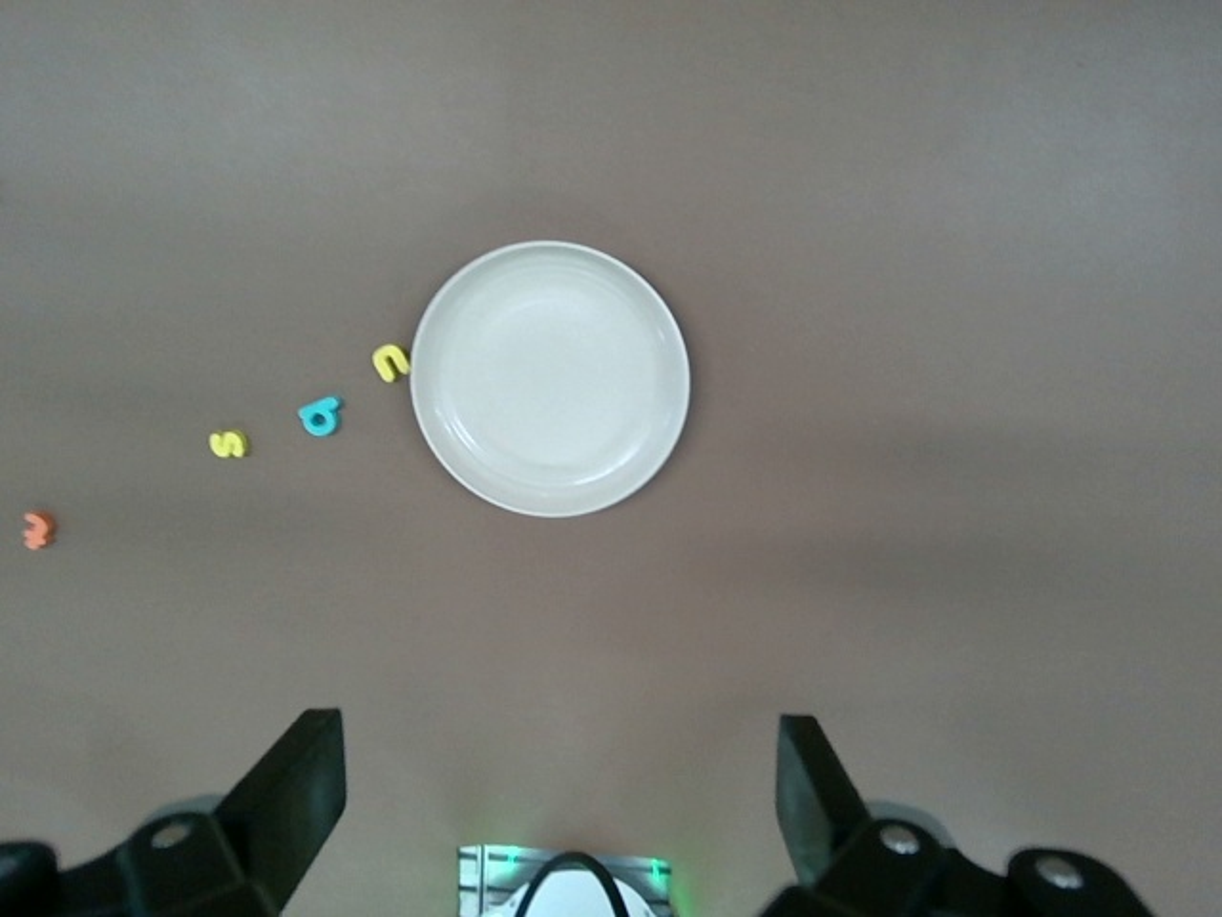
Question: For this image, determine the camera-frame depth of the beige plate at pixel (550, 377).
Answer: 54.7 cm

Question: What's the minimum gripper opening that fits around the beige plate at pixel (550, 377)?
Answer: 20.1 cm

